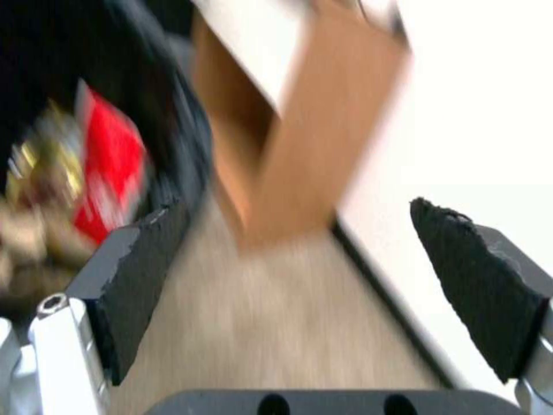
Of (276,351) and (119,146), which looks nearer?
(119,146)

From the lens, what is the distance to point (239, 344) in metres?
0.53

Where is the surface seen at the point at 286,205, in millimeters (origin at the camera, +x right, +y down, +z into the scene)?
(22, -2, 648)

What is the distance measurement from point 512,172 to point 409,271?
0.26 meters

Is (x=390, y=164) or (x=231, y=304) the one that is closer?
(x=231, y=304)

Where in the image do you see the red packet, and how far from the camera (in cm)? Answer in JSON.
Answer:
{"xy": [110, 167], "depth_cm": 32.6}

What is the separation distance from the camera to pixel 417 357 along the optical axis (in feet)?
2.20

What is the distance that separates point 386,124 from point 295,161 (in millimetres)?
279

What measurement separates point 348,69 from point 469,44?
269 millimetres

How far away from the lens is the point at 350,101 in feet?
1.93

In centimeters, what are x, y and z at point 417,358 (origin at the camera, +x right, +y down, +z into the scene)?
(34.0, 27.3, 67.1)

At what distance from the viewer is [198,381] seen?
18.18 inches

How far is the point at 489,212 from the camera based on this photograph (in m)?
0.56

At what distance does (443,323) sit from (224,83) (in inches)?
29.02

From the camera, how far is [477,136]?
1.882 ft

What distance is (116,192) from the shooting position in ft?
1.08

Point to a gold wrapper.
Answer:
(41,167)

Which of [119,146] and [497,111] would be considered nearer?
[119,146]

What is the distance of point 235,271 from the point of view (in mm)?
632
